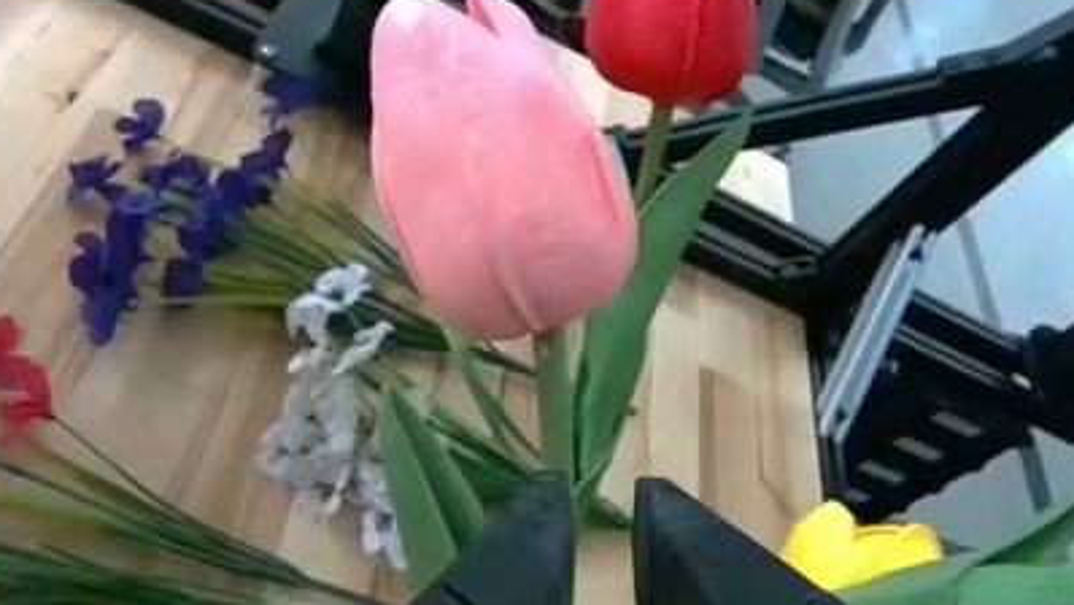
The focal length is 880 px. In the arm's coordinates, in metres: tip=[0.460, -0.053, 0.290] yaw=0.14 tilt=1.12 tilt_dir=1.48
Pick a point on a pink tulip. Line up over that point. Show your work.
Pink tulip: at (492, 158)
Going straight down, the gripper lands: below the picture
Offset right in the picture ≈ -0.021 m
Offset up in the picture ≈ 0.059 m
Picture right, in the arm's axes = (cos(yaw), sin(yaw)) = (cos(0.14), sin(0.14)) = (0.990, 0.140)
Picture up, in the arm's axes = (-sin(yaw), cos(yaw)) = (-0.140, 0.990)
Move = offset right × picture right + offset up × picture up = -0.021 × (0.990, 0.140) + 0.059 × (-0.140, 0.990) = (-0.029, 0.055) m
Goal = tip + move = (0.460, -0.053) + (-0.029, 0.055) = (0.431, 0.002) m
Length of the move = √((-0.029)² + 0.055²) = 0.062 m
Lined up before the move (within 0.02 m)? 0.062 ≥ 0.02, so no
